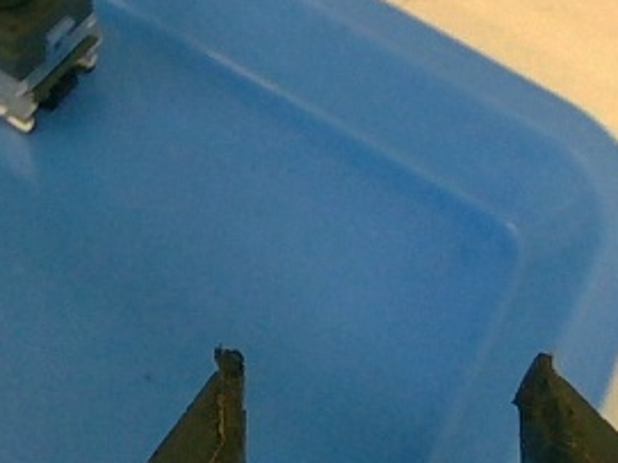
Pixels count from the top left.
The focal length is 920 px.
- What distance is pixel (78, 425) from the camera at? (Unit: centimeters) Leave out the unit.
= 20.5
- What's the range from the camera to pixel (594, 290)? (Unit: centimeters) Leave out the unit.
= 21.6
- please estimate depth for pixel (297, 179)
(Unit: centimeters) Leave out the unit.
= 24.6
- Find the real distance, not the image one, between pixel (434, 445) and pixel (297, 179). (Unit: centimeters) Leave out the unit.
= 7.8
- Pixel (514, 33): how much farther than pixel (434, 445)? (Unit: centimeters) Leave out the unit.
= 7.1
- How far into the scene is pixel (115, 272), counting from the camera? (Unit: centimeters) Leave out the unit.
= 22.3
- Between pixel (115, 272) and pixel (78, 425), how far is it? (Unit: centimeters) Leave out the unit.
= 3.8
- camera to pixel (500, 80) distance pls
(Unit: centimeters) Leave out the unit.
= 24.0
